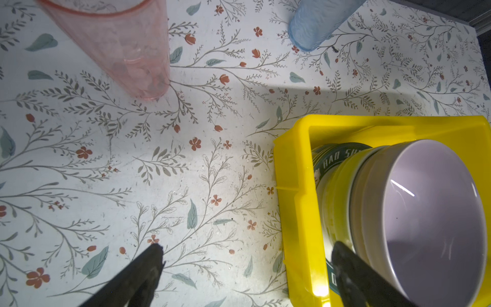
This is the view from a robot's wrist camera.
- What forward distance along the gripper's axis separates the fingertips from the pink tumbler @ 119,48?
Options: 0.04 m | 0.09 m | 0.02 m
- 0.09 m
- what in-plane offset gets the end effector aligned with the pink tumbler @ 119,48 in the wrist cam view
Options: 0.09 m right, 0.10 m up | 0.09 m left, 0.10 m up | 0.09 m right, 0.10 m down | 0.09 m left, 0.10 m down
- 0.09 m left, 0.10 m up
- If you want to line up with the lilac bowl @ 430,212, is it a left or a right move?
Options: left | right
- right
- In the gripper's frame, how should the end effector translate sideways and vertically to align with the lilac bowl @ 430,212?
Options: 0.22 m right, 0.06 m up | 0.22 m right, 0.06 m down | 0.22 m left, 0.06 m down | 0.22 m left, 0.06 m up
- 0.22 m right, 0.06 m down
